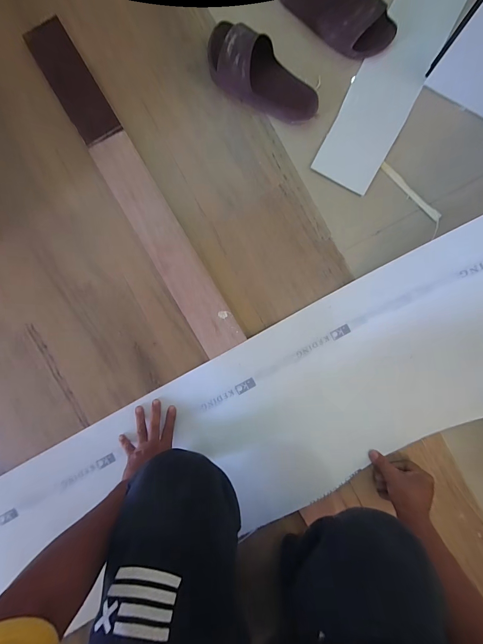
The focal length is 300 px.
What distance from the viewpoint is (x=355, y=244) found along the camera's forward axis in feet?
1.939

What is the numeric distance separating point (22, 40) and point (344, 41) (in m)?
0.638

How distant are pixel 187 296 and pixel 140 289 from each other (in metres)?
0.098

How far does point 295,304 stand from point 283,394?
17.7 centimetres

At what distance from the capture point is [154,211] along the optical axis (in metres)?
0.587

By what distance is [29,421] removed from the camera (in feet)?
1.949

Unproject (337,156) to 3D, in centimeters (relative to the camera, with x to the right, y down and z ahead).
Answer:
(18.8, -32.4, 59.5)

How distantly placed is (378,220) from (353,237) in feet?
0.198

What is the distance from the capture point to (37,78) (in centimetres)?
60.6

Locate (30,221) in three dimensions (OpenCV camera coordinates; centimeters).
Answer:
(-42.2, -20.2, 60.8)

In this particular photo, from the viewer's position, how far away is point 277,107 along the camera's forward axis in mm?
590

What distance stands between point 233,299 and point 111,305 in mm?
243

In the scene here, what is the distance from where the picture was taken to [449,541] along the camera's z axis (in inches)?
23.24

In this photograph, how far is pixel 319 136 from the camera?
1.959 feet

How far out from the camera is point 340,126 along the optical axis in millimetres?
594

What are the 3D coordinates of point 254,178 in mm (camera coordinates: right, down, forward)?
(25, -281, 597)

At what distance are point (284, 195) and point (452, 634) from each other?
656mm

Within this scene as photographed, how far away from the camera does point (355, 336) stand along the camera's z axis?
0.590 metres
